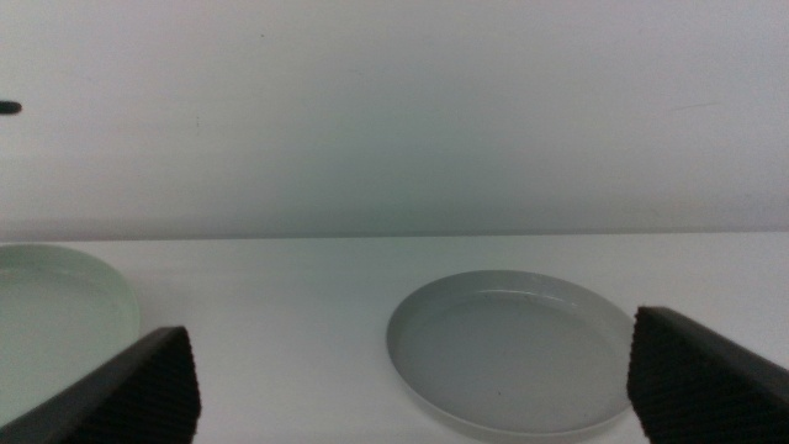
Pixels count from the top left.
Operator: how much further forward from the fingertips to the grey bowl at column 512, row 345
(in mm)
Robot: 284 millimeters
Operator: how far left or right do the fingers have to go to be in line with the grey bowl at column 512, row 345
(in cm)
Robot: 8.8 centimeters to the right
